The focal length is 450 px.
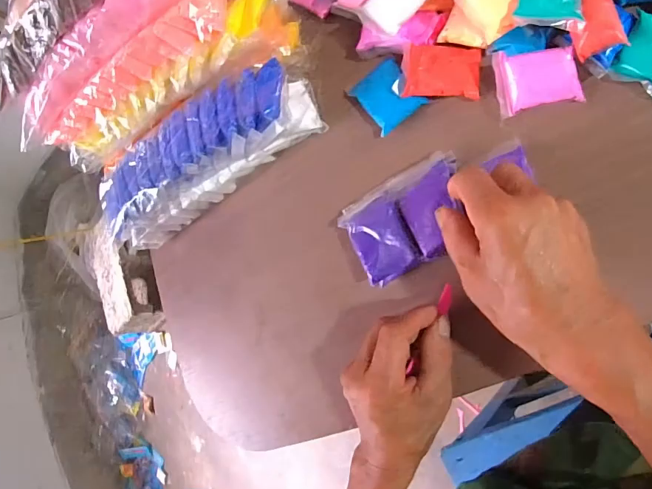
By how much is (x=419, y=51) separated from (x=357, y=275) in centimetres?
20.5

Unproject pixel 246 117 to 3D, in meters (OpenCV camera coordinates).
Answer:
(-0.074, -0.110, 0.389)

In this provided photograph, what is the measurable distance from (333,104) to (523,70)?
18.6 centimetres

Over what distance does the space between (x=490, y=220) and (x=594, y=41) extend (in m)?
0.17

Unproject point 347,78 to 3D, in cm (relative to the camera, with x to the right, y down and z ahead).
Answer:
(1.4, -16.2, 42.5)

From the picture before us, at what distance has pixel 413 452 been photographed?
32.1 centimetres

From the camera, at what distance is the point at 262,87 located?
1.251 feet

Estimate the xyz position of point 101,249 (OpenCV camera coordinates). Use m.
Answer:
(-0.815, 0.017, 1.472)

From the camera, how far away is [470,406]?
0.97 meters

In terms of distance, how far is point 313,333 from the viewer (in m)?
0.42

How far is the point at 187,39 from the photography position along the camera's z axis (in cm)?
35.5

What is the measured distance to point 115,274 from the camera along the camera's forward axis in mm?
1372

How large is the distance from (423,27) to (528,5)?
0.359 feet

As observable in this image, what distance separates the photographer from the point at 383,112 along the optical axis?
1.247ft

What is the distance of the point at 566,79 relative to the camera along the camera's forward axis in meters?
0.30

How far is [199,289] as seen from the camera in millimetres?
511
